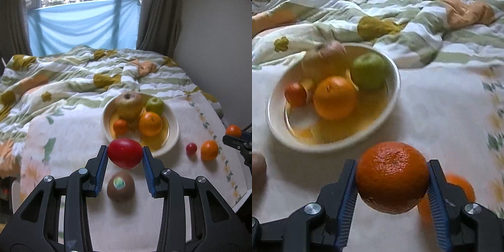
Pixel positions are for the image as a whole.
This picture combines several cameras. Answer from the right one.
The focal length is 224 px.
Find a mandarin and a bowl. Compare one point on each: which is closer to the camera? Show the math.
Mandarin: pixel (392, 179), depth ≈ 9.4 cm
Bowl: pixel (274, 123), depth ≈ 27.7 cm
Compare the depths: 9.4 < 27.7
Closer: mandarin
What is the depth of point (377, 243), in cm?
20.6
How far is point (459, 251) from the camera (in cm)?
6.2
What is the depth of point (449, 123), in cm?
28.9
